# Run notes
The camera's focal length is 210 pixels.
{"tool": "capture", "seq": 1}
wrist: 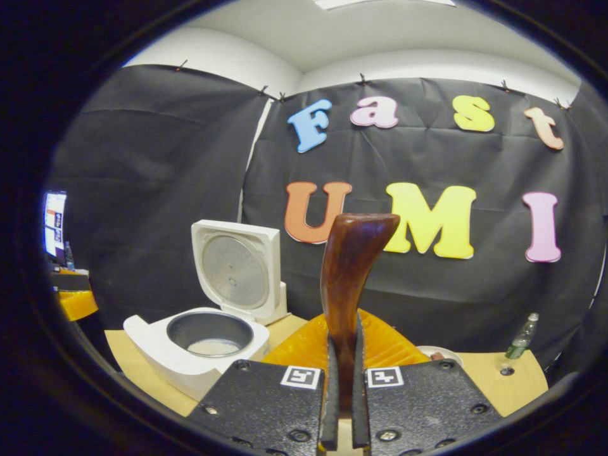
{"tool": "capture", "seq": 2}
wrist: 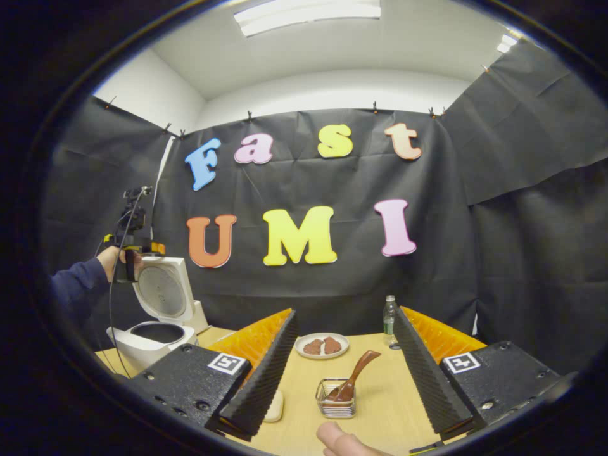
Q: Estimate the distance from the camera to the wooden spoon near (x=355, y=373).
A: About 29.6 cm
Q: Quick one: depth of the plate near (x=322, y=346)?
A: About 62.7 cm
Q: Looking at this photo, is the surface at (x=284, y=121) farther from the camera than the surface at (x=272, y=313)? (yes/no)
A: Yes
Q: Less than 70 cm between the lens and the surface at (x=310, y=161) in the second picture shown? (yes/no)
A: No
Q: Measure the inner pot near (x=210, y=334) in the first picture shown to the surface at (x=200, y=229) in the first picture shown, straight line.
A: About 27.3 cm
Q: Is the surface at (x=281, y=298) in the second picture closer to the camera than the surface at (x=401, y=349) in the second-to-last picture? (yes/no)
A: No
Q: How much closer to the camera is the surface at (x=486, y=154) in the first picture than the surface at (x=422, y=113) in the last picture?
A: 45.2 cm
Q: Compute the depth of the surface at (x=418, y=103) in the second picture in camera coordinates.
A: About 103.5 cm
